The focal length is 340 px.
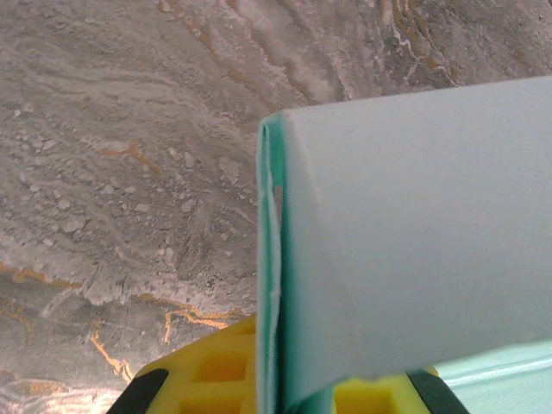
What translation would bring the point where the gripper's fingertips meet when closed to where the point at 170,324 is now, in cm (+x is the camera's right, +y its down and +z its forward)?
(-4.3, 0.9, 3.4)

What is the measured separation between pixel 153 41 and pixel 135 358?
0.376 feet

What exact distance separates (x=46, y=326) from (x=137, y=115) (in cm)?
7.8

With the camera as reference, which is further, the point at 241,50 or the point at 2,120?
the point at 241,50

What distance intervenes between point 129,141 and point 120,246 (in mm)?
37

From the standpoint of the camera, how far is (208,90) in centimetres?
12.7

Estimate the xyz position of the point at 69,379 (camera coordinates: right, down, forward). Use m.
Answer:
(-0.073, 0.059, 0.116)

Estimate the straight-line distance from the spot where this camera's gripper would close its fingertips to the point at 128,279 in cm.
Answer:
6.3

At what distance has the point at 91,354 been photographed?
4.65 inches

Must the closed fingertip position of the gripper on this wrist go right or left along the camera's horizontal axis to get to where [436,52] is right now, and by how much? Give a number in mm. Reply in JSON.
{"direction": "right", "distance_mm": 75}

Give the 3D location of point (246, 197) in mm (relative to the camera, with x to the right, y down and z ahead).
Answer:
(-13, -4, 135)

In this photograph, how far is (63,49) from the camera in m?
0.11

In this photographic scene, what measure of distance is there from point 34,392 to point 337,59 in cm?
16.9

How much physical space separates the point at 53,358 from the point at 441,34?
0.700ft

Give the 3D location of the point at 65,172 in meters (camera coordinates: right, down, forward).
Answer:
(-0.072, -0.012, 0.112)

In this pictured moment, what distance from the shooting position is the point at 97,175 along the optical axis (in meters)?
0.12

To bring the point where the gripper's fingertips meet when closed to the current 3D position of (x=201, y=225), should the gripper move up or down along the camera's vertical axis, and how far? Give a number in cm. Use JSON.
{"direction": "up", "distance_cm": 2.8}

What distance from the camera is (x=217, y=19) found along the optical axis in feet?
0.41

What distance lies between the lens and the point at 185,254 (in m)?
0.13

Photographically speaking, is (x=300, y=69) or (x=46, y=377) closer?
(x=46, y=377)

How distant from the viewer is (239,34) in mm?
130

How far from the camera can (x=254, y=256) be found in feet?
0.45

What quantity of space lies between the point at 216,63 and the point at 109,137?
0.05 meters

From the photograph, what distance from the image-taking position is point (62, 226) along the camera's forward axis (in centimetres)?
11.2

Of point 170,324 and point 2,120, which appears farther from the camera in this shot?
point 170,324
